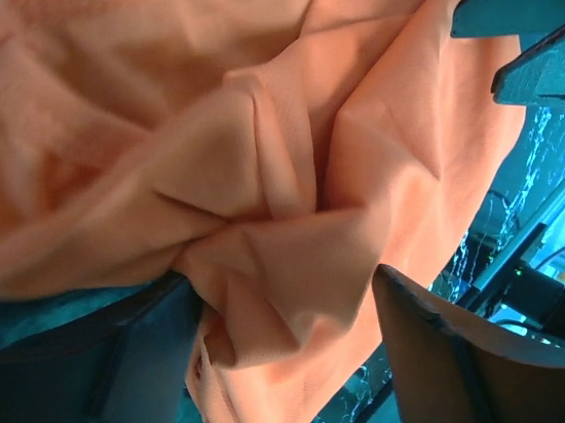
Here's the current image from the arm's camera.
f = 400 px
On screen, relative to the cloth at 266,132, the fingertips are lower.
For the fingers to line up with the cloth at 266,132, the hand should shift 0.005 m left.
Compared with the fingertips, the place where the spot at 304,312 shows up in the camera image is lower.
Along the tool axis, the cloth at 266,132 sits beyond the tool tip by 0.012 m.
